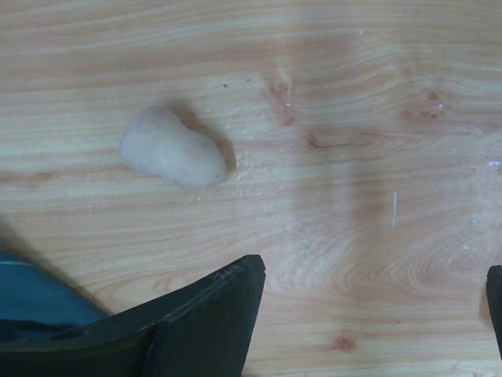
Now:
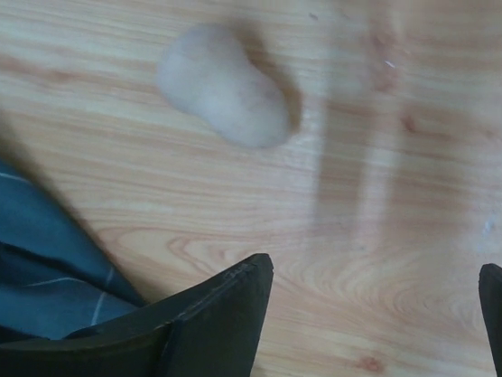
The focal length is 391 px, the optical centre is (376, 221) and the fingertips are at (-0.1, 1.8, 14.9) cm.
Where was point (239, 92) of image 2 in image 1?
[183, 148]
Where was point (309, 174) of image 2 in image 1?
[252, 199]
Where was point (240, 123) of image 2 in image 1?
[188, 170]
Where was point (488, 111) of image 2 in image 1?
[368, 119]
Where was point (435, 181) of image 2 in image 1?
[346, 179]
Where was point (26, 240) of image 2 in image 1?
[35, 313]
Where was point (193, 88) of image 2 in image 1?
[148, 152]
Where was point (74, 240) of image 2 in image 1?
[75, 304]
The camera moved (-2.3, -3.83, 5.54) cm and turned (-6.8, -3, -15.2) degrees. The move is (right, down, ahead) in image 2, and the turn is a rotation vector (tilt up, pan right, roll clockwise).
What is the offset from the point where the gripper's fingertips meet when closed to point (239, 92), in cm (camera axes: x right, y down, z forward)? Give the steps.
Same point in image 1: (183, 148)
Lens distortion: small
Without the rotation = (183, 148) rotated by (6.8, 3, 15.2) degrees = (233, 55)
Shift in y = 55 - 92 = -37 px
Pixels from centre = 55 - 221 = -166 px
Depth = (focal length · move down - pixels from centre · move ahead) / shift = (391 · (-3.83) - (-166) · 5.54) / (-37) = (-1497.53 - (-919.64)) / (-37) = -577.89 / (-37) = 15.6 cm
Right of the camera = (x - centre x) · depth / focal length = (239 - 376) · 15.6 / 391 = -5.5 cm
Down from the camera = (y - centre y) · depth / focal length = (92 - 221) · 15.6 / 391 = -5.1 cm
From the fingertips = (right, down, depth) - fingertips = (-5.5, -5.1, 15.6) - (-0.1, 1.8, 14.9) = (-5.4, -6.9, 0.7) cm
If I closed now, would that point be between the fingertips? no
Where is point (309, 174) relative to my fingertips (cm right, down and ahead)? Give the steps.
Same point in image 1: (252, 199)
Lens distortion: small
Without the rotation = (252, 199) rotated by (6.8, 3, 15.2) degrees = (288, 124)
Shift in y = 124 - 174 = -50 px
Pixels from centre = 124 - 221 = -97 px
Depth = (focal length · move down - pixels from centre · move ahead) / shift = (391 · (-3.83) - (-97) · 5.54) / (-50) = (-1497.53 - (-537.38)) / (-50) = -960.15 / (-50) = 19.2 cm
Right of the camera = (x - centre x) · depth / focal length = (309 - 376) · 19.2 / 391 = -3.3 cm
Down from the camera = (y - centre y) · depth / focal length = (174 - 221) · 19.2 / 391 = -2.3 cm
From the fingertips = (right, down, depth) - fingertips = (-3.3, -2.3, 19.2) - (-0.1, 1.8, 14.9) = (-3.2, -4.1, 4.3) cm
If I closed now, would that point be between the fingertips? no
